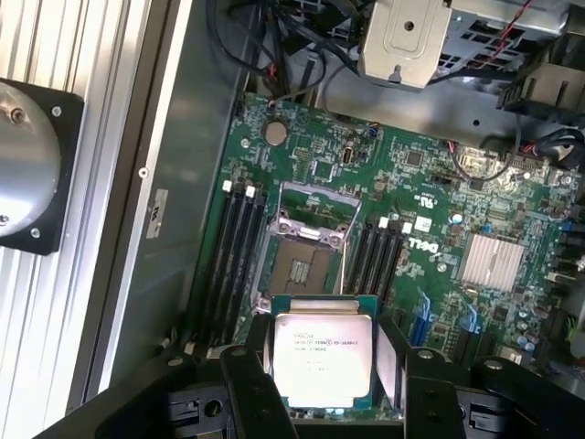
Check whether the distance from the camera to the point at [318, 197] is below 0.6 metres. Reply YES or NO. YES
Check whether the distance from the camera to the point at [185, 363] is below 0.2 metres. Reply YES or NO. YES
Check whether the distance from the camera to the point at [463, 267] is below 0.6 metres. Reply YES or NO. YES
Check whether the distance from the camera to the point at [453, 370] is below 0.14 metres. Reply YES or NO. YES
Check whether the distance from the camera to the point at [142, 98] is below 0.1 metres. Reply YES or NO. NO
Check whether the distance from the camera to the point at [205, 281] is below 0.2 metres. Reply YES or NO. NO
